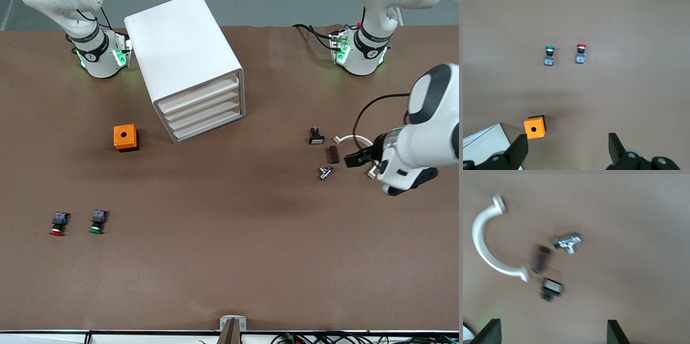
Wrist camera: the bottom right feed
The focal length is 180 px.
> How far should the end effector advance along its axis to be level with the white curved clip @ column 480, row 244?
259mm
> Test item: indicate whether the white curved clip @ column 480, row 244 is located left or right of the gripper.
left
